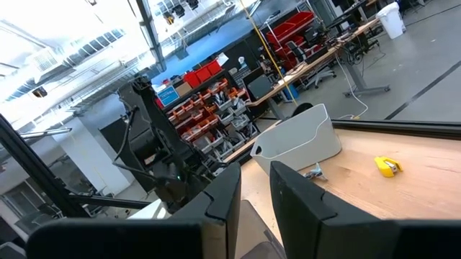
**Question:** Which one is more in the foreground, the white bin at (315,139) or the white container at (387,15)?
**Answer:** white bin

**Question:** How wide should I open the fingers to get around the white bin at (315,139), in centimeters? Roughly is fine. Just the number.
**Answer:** 18

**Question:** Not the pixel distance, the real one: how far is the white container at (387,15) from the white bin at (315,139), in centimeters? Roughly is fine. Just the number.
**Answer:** 463

